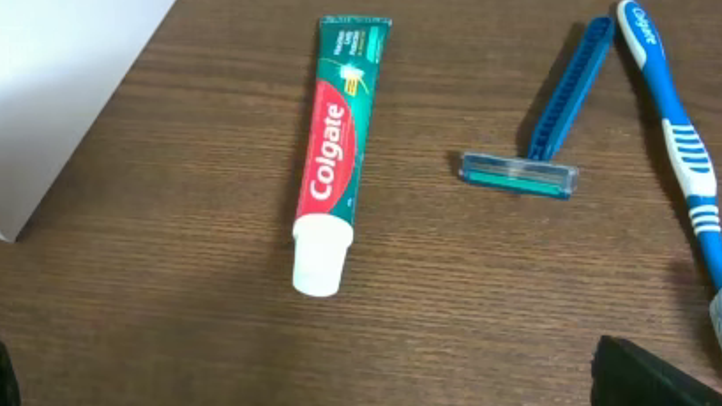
> What's the depth to the spot at pixel x=369, y=267?
a. 0.50 metres
b. 0.14 metres
c. 0.21 metres
d. 0.33 metres
c
> please estimate depth for the spot at pixel x=293, y=196
a. 0.13 metres
b. 0.23 metres
b
> Please report how much more distance separates the camera from the spot at pixel x=207, y=120 than from the spot at pixel x=25, y=223. Round it.
0.03 metres
> How far into the scene is the spot at pixel x=572, y=320, counting from the camera?
a. 0.41 metres
b. 0.21 metres
c. 0.80 metres
b
> Checking: how far is the spot at pixel x=606, y=129 from my camera right now?
a. 0.18 metres
b. 0.36 metres
c. 0.26 metres
c
> What is the distance between the camera and the spot at pixel x=585, y=166?
a. 0.48 metres
b. 0.24 metres
c. 0.92 metres
b
> What's the 3D distance the spot at pixel x=25, y=223 to the spot at pixel x=369, y=267?
a. 0.47 metres
b. 0.14 metres
c. 0.87 metres
d. 0.25 metres
b
